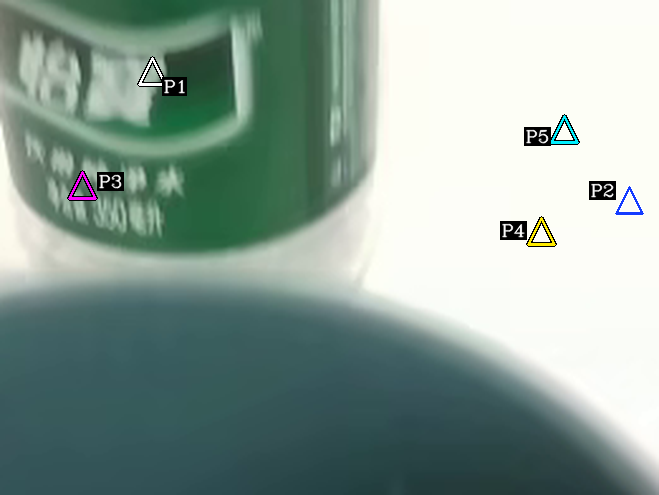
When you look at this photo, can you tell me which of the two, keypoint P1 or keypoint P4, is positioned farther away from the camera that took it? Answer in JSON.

{"estimate": "keypoint P4"}

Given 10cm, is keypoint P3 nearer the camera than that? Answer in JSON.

{"estimate": false}

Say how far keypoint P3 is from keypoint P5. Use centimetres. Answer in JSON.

{"estimate_cm": 12}

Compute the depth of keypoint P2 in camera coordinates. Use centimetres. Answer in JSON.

{"estimate_cm": 29}

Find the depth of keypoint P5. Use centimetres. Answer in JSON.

{"estimate_cm": 31}

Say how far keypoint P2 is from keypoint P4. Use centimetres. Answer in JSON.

{"estimate_cm": 2}

